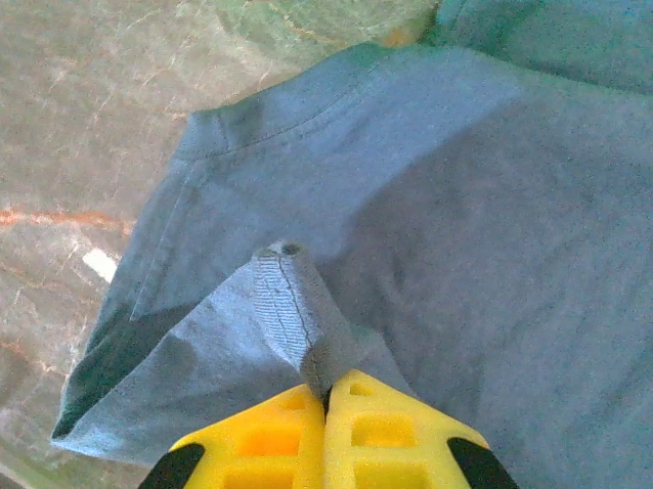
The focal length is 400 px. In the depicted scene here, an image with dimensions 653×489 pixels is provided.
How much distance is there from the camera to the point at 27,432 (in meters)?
0.196

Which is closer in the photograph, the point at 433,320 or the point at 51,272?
the point at 51,272

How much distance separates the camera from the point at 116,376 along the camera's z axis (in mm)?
177

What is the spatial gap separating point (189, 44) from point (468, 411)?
23.7cm

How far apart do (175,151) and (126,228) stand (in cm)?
4.2

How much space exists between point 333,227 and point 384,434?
134 mm

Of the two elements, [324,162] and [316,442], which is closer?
[316,442]

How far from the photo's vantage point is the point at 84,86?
6.73 inches

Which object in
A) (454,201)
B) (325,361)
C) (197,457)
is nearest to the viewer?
(197,457)

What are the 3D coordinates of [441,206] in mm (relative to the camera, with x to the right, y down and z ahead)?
(58, -19, 205)

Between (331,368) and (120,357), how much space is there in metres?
0.135

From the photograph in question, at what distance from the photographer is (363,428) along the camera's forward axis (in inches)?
2.77

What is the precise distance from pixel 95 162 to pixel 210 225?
2.24 inches

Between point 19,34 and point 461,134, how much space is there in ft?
0.650

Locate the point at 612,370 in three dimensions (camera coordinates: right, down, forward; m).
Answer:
(0.170, 0.075, 0.238)

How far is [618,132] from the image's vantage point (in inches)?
7.91

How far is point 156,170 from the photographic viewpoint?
18.2 cm

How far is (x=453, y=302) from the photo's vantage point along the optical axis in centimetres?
21.6

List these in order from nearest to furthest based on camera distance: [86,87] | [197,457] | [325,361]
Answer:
[197,457], [325,361], [86,87]

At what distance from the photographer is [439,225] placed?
0.206 meters

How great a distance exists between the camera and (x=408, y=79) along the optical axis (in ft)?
0.604

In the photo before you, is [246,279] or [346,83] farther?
[346,83]

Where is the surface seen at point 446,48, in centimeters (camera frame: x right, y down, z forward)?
(5.4, -8.8, 18.1)
